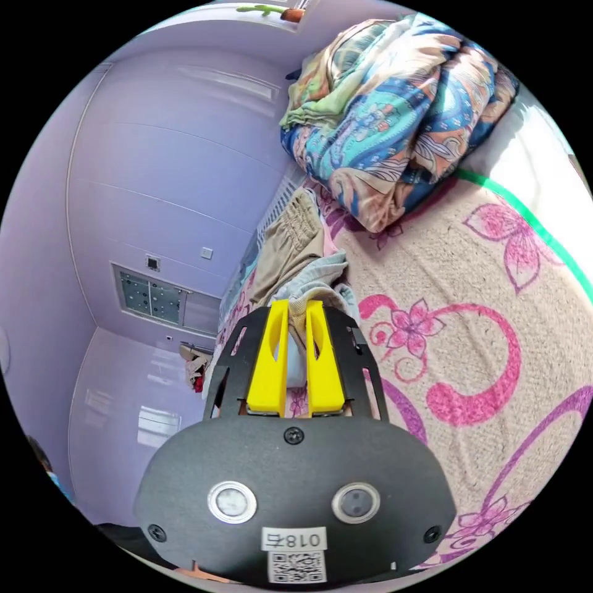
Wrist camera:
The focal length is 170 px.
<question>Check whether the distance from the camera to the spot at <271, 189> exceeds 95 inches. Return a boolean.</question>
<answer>false</answer>
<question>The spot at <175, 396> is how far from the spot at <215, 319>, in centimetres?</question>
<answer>about 148.2 centimetres</answer>
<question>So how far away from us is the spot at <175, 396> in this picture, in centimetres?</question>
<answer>about 203.7 centimetres</answer>
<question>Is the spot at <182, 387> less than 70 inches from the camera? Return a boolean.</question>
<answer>false</answer>
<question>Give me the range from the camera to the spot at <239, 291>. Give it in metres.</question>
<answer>about 1.130 metres</answer>
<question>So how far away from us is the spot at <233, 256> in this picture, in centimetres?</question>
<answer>about 142.2 centimetres</answer>
